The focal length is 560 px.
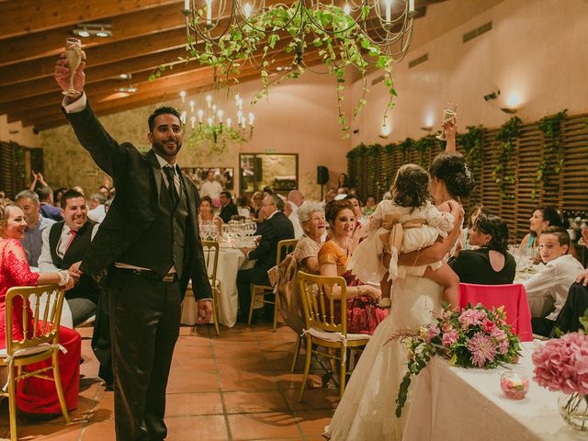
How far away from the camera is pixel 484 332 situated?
2.05 metres

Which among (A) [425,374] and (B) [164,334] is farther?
(B) [164,334]

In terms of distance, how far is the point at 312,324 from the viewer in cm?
390

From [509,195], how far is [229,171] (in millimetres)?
9488

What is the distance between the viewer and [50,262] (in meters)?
4.55

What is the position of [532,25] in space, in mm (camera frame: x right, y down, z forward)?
(3328, -2725, 7820)

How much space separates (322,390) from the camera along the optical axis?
423cm

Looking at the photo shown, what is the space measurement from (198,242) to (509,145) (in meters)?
6.45

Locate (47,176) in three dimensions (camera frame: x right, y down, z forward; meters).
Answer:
(-6.82, -1.21, 15.48)

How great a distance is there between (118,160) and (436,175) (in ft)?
5.50

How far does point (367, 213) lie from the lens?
10.9 m

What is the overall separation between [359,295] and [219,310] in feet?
8.74

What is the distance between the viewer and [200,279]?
2867mm

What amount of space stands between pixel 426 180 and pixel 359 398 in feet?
4.02

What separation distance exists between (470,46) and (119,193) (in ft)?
28.1

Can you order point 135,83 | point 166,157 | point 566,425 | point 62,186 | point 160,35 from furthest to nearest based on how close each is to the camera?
1. point 62,186
2. point 135,83
3. point 160,35
4. point 166,157
5. point 566,425

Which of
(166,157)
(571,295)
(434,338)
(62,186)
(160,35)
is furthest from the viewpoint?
(62,186)

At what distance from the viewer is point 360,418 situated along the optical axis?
114 inches

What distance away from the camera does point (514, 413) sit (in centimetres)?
163

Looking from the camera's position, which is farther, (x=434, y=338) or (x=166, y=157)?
(x=166, y=157)

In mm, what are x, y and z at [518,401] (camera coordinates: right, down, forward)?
(694, 558, 1731)

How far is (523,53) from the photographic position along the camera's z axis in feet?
26.5
